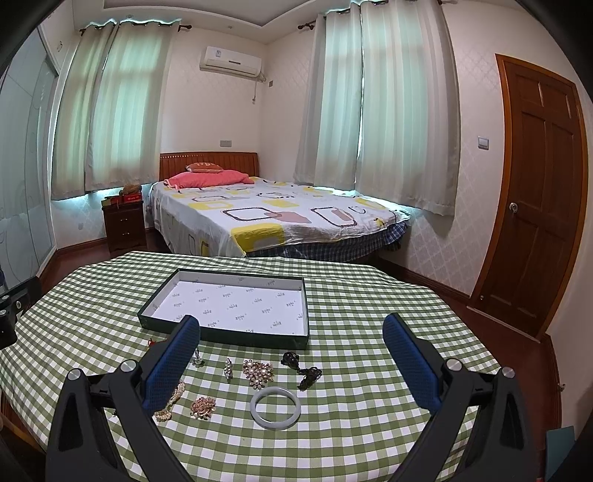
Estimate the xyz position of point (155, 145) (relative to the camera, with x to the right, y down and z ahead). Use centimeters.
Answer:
(-148.0, -120.5, 196.9)

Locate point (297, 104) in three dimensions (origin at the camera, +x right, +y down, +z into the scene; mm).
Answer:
(84, -1776, 2265)

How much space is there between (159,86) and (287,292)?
2669 mm

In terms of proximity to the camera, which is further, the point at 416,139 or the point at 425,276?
the point at 425,276

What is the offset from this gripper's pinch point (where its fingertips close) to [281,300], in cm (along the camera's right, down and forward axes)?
(-2.1, 7.0, 38.8)

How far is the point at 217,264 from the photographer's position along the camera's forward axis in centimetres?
67.9

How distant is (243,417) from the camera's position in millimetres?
243

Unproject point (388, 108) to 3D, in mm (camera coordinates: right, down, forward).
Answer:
(800, -1189, 1442)

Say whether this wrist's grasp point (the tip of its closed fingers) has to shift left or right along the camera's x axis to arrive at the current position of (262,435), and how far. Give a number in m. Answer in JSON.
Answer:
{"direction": "left", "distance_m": 0.035}

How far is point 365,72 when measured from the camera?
1480 millimetres

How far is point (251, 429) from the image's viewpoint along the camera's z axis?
0.227m

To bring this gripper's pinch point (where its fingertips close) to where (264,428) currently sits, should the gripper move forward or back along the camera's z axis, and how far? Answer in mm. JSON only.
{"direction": "forward", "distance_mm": 102}

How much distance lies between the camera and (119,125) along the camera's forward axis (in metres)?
1.632

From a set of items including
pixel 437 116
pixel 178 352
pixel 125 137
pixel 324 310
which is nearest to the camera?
pixel 178 352

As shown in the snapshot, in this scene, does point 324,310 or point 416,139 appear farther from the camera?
point 416,139

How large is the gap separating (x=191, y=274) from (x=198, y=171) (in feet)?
6.760

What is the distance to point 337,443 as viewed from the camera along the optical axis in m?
0.209

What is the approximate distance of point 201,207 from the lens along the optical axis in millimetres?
1087

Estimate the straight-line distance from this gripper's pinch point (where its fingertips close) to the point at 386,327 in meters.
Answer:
0.054

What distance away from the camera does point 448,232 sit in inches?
55.44

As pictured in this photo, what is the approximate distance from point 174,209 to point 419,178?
176.1cm

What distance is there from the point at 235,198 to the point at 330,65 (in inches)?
67.50

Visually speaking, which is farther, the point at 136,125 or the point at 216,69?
the point at 216,69

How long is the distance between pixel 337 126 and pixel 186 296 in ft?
6.577

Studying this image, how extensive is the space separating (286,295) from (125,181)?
2.432 meters

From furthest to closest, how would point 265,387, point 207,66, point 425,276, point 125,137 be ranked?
1. point 207,66
2. point 125,137
3. point 425,276
4. point 265,387

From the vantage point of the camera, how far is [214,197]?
4.940ft
